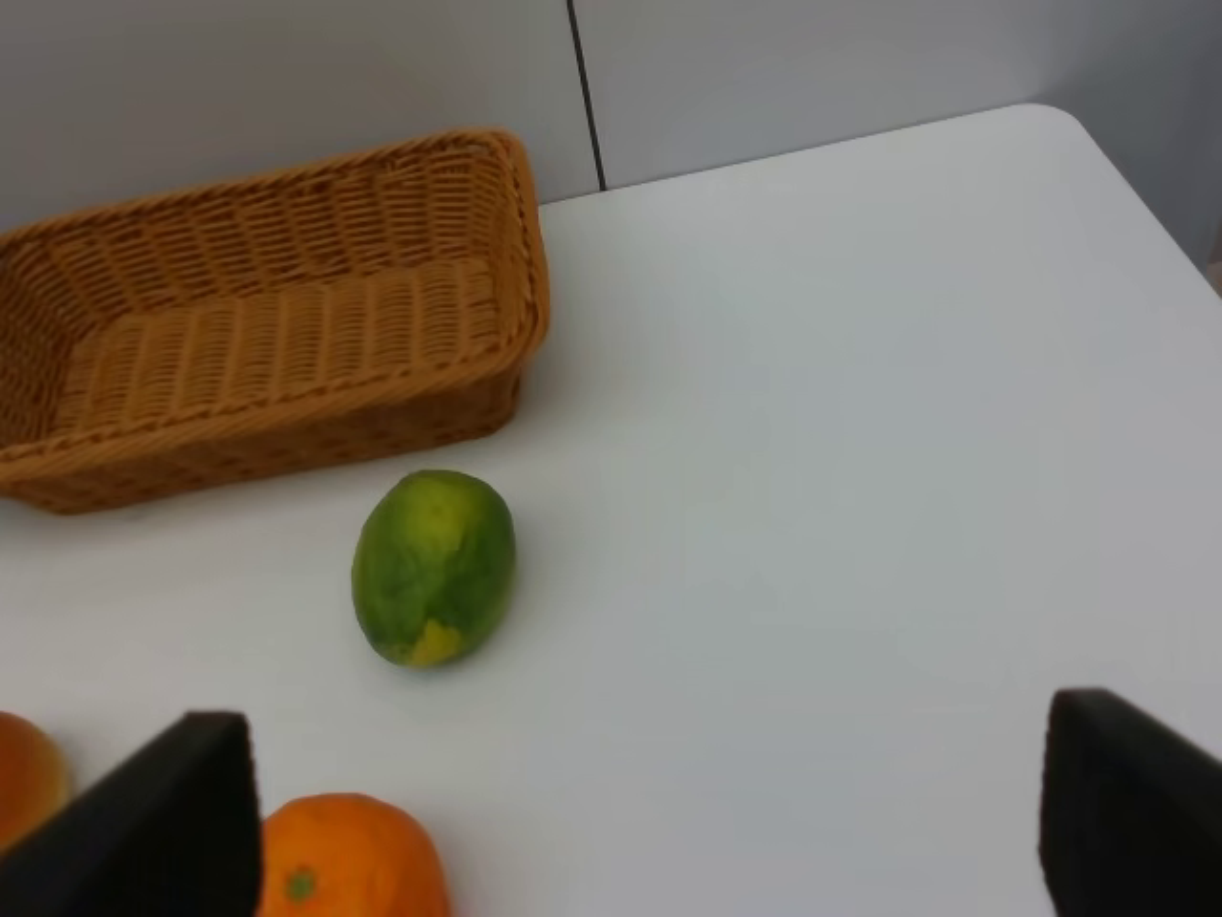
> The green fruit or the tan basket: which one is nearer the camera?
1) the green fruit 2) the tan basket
1
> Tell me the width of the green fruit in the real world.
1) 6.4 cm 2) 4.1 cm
1
